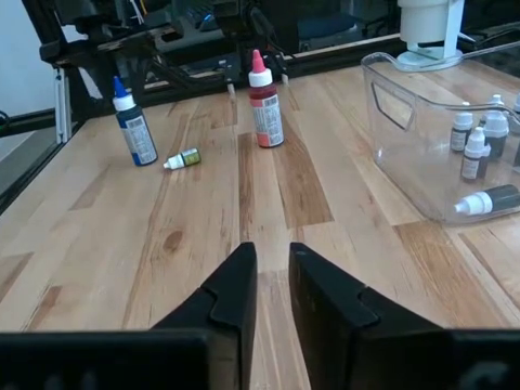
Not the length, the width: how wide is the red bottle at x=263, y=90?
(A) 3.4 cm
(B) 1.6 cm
(A) 3.4 cm
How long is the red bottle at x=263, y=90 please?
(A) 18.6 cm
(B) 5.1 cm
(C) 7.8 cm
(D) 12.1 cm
(D) 12.1 cm
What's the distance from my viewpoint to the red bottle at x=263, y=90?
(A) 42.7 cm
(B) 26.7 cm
(A) 42.7 cm
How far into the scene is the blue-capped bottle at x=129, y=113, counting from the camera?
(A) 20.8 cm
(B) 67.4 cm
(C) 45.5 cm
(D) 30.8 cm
(C) 45.5 cm
